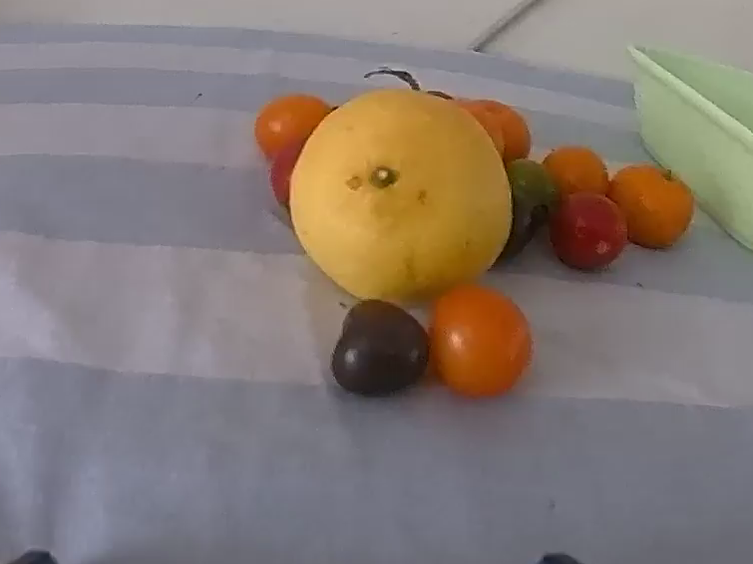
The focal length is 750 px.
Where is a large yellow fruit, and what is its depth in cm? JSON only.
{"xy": [401, 189], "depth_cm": 20.2}
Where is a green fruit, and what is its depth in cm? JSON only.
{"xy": [529, 175], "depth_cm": 26.1}
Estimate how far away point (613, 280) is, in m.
0.27
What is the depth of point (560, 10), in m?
0.47
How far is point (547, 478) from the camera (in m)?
0.19
